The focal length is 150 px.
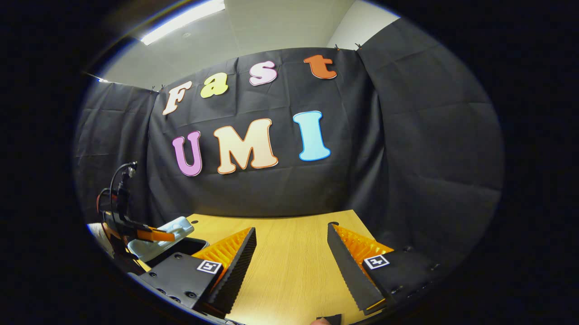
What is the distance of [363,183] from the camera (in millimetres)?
769

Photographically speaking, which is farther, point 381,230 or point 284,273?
point 381,230

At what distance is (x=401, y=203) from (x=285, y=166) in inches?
28.40

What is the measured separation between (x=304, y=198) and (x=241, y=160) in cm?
42.5

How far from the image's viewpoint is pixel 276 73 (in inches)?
29.49

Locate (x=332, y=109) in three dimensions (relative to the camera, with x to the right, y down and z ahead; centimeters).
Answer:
(24.4, -37.3, 74.2)

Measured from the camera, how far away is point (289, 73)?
0.748m

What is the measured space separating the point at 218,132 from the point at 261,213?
0.603 meters

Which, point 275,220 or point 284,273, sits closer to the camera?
point 284,273

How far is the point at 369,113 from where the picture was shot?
0.745 meters

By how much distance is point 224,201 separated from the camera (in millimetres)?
794

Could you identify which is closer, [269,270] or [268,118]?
[269,270]

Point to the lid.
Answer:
(169, 228)

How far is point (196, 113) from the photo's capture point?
2.501 feet

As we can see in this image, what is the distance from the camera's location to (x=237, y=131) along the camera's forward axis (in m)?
0.768

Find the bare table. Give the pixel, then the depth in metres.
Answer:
(289, 271), 0.357 metres

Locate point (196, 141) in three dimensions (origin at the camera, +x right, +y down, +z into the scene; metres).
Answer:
(-0.564, -0.172, 0.740)

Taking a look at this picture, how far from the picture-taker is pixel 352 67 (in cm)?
71.6

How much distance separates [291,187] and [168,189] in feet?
2.821
